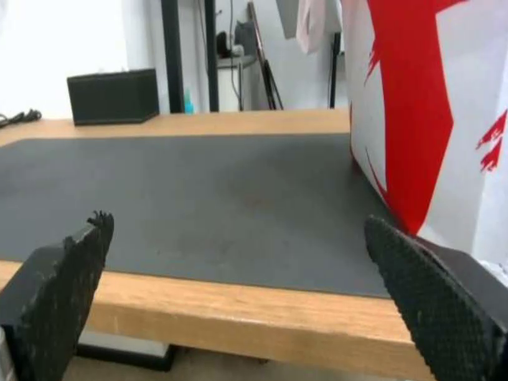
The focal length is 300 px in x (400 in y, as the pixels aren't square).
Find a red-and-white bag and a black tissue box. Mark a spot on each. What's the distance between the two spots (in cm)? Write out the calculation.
Red-and-white bag: pixel (429, 63), depth ≈ 18.9 cm
Black tissue box: pixel (124, 97), depth ≈ 77.0 cm
Offset in the image plane ≈ 40.2 cm
Depth offset = 77.0 - 18.9 = 58.1 cm
Distance = √(offset in the image plane² + depth offset²) = √(40.2² + 58.1²) = 70.7 cm
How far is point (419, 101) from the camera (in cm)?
20.2
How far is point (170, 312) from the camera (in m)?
0.24
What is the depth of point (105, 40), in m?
0.87
